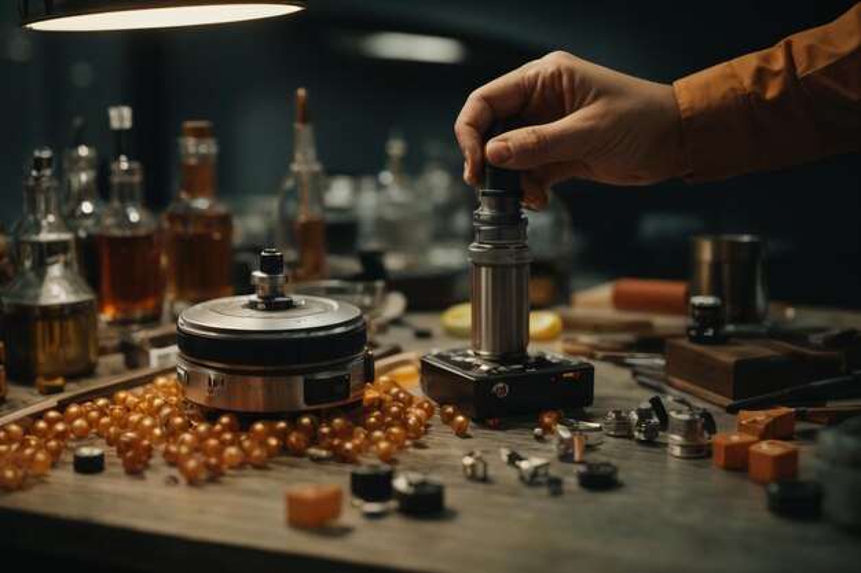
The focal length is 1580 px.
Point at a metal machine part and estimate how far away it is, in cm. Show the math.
Pixel: (502, 320)
Endpoints: (494, 125), (508, 414)
Apparent size = √((508 - 494)² + (414 - 125)²) = 289 px
Physical size ≈ 20.0 cm
Distance = focal length × physical size / apparent size = 1580 × 20.0 / 289 = 109.3 cm
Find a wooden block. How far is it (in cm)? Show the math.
Pixel: (747, 366)
Endpoints: (666, 366), (842, 366)
Apparent size = 842 - 666 = 176 px
Physical size ≈ 12.5 cm
Distance = focal length × physical size / apparent size = 1580 × 12.5 / 176 = 112.2 cm
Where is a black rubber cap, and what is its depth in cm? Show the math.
Pixel: (795, 499)
Endpoints: (766, 493), (821, 502)
Apparent size = √((821 - 766)² + (502 - 493)²) = 56 px
Physical size ≈ 3.1 cm
Distance = focal length × physical size / apparent size = 1580 × 3.1 / 56 = 87.5 cm
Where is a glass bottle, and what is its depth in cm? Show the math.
Pixel: (129, 238)
Endpoints: (121, 106), (132, 320)
Apparent size = √((132 - 121)² + (320 - 106)²) = 214 px
Physical size ≈ 18.0 cm
Distance = focal length × physical size / apparent size = 1580 × 18.0 / 214 = 132.9 cm
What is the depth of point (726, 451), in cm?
96.9
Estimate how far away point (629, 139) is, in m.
1.188
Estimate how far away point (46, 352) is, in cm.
117.1
